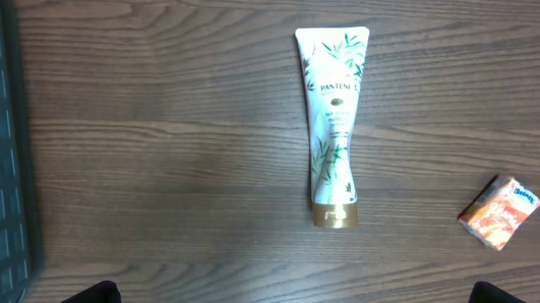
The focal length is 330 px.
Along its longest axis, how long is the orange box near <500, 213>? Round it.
3 inches.
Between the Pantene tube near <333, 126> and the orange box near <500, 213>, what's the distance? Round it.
8 inches.
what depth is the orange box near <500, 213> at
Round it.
14 inches.
